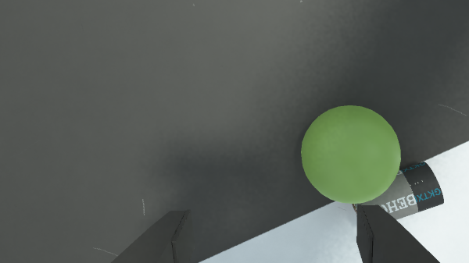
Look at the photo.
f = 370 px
[INFO] TCP to the battery along tool axis (cm): 11
[INFO] TCP to the ball along tool axis (cm): 8
[INFO] TCP to pixel (253, 20) along tool axis (cm): 15
[INFO] TCP to pixel (288, 133) along tool axis (cm): 15
[INFO] lateral and vertical gripper move to pixel (253, 20) (cm; use signs: + is left and down): [2, -7]
